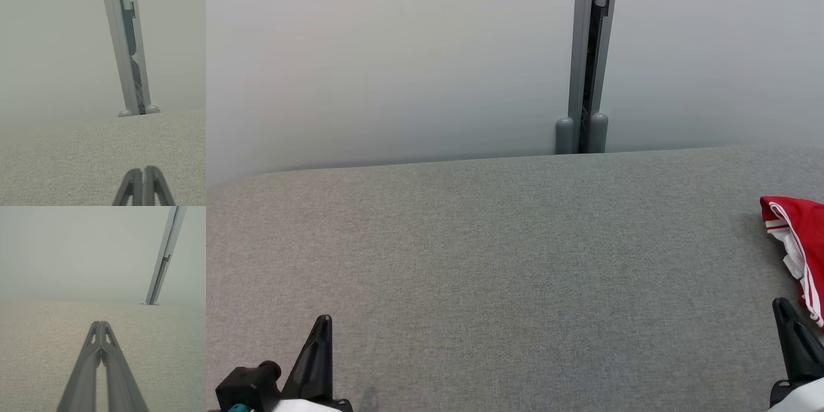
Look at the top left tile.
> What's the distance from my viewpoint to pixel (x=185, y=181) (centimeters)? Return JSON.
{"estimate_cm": 30.7}
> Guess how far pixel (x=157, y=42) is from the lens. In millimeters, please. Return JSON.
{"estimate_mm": 728}
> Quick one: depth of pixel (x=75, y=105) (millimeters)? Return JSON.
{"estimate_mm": 818}
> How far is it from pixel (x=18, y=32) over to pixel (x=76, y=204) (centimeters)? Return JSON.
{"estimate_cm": 55.9}
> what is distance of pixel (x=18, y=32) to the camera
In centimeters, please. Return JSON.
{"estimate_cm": 76.2}
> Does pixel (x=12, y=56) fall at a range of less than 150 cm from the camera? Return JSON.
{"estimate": true}
